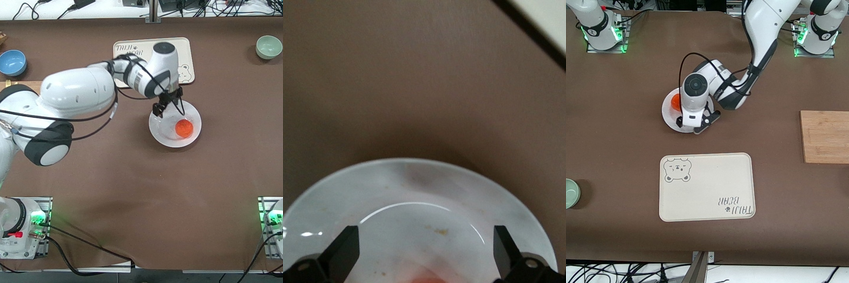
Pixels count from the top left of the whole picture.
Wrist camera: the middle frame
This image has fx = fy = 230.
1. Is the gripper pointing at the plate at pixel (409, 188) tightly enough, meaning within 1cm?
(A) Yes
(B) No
(B)
